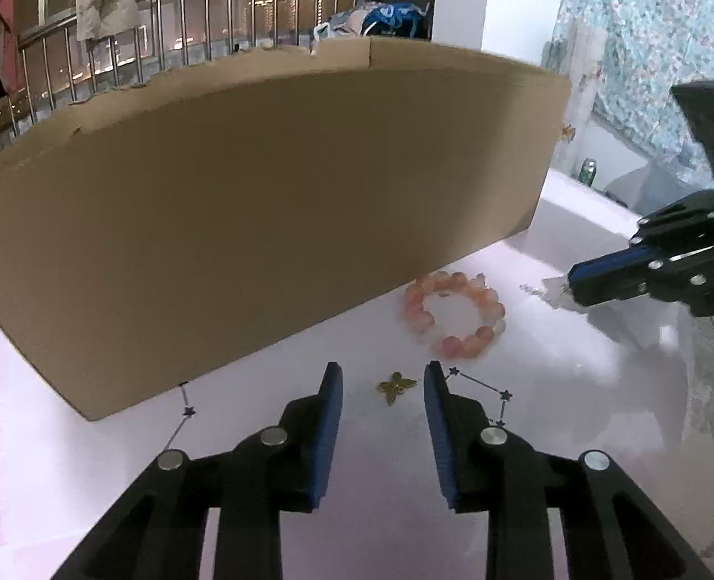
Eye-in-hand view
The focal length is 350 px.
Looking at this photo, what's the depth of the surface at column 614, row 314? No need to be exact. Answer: The camera is 6 in from the surface at column 614, row 314.
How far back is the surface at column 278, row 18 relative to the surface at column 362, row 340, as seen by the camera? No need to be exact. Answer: Approximately 60 in.
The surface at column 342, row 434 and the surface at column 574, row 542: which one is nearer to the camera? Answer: Closer: the surface at column 574, row 542
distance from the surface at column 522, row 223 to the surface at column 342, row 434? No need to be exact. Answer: The distance is about 7 in.
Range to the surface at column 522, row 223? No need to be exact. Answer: Maybe 8 in.
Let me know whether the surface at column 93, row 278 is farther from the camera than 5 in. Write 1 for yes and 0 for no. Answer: 0
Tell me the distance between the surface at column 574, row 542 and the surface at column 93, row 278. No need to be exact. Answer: Roughly 6 in.
